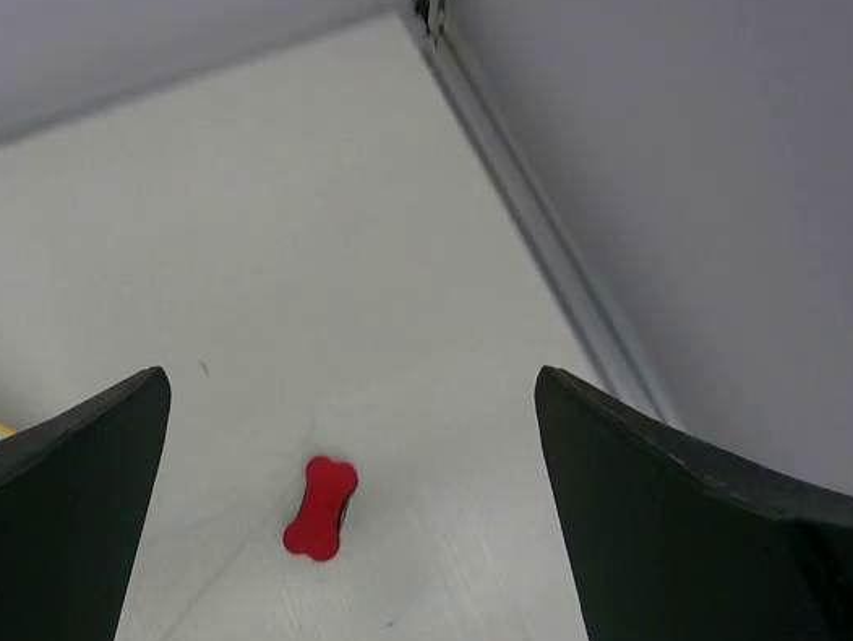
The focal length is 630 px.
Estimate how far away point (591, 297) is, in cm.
55.6
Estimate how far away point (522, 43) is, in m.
0.563
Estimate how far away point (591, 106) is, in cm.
49.8
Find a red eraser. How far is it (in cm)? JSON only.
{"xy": [312, 536], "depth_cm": 46.2}
